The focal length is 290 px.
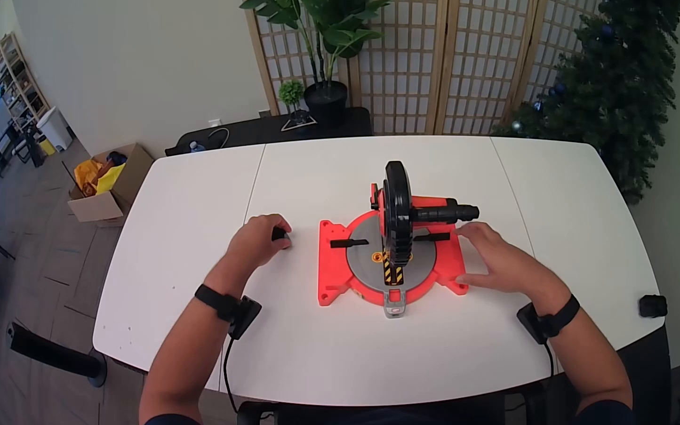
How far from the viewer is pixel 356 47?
1.033m

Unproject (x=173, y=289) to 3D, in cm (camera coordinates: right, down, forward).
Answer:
(-34.9, 15.9, 51.5)

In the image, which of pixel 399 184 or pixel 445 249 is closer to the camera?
pixel 399 184

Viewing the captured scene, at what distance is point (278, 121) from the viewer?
1.349 metres

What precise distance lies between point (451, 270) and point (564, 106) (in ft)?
2.791

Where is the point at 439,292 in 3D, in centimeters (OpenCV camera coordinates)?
(17.2, 14.0, 46.8)

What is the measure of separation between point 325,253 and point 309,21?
0.974m

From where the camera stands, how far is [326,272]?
47.7 cm

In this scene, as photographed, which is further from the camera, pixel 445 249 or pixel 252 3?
pixel 252 3

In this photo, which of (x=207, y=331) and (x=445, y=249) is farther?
(x=445, y=249)

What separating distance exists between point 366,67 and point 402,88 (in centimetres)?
19.4

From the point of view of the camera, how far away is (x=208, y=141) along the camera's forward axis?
1244mm

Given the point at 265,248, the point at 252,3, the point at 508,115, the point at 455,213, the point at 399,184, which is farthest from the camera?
the point at 508,115

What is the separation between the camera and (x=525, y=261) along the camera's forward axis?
350 millimetres

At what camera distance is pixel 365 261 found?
473 mm

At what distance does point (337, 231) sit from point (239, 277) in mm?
199

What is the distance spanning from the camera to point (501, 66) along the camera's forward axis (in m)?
1.059

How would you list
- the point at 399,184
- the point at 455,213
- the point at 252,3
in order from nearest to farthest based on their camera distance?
the point at 455,213
the point at 399,184
the point at 252,3

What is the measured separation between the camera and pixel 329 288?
464mm

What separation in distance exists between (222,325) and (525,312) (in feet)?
1.472

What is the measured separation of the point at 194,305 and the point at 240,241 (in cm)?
12.0

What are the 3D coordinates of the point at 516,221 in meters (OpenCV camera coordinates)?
(0.372, 0.020, 0.528)

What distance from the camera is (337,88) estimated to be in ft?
3.607
